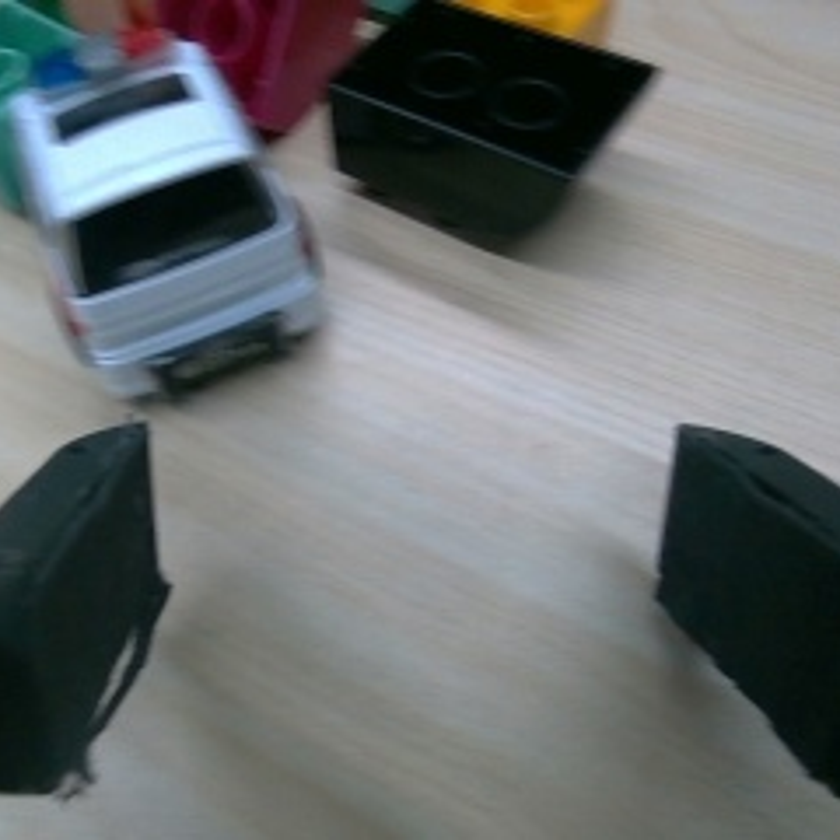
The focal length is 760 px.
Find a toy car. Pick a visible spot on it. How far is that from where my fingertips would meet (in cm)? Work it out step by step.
Where the fingertips would meet: pixel (402, 464), depth ≈ 11.2 cm
Toy car: pixel (169, 218), depth ≈ 10.8 cm
Forward = object depth - fingertip depth = 10.8 - 11.2 = -0.4 cm
Right of the fingertips ≈ -3.3 cm
Down from the fingertips ≈ -3.5 cm
Straight-line distance = sqrt(forward^2 + right^2 + down^2) = sqrt((-0.4)^2 + (-3.3)^2 + (-3.5)^2) = 4.8 cm
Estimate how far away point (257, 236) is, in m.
0.11
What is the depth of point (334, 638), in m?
0.11
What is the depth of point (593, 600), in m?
0.11
